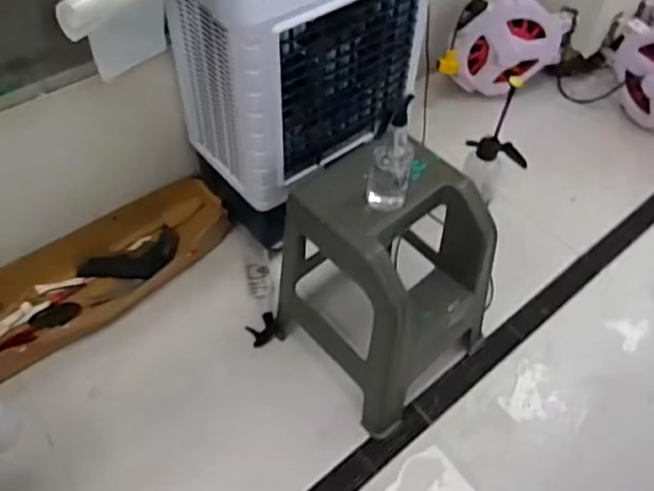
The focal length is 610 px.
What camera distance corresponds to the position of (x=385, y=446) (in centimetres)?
167.3

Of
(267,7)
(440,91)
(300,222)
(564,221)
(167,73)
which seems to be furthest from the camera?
(440,91)

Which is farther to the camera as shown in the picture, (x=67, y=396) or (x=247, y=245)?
(x=247, y=245)

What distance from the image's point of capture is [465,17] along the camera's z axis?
225.7 cm

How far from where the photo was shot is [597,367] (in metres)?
2.057

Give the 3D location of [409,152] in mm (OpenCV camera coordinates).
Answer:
(172, -198, 1259)

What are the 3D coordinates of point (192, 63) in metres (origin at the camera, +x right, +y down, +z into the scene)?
(-0.360, -0.487, 1.577)

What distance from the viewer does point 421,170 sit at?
56.96 inches

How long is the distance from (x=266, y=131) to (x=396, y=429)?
871 mm

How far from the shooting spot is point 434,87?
2452 millimetres

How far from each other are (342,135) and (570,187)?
103.4 centimetres

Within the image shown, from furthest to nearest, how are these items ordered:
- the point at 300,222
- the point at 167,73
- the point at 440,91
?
1. the point at 440,91
2. the point at 167,73
3. the point at 300,222

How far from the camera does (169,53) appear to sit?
5.361 feet

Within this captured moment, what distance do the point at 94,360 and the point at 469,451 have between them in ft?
3.660

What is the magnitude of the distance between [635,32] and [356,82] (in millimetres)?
1428

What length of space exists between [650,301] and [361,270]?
1.207 metres

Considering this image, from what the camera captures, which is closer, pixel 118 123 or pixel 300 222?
pixel 300 222

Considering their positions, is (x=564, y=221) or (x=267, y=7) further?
(x=564, y=221)

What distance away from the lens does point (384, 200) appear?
53.34 inches

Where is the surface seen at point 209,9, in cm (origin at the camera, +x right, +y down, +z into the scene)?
(-26.1, -52.7, 130.7)

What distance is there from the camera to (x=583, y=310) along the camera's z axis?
2082 millimetres

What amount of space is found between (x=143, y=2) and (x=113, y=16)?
0.249ft

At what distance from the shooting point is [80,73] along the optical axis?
1593mm
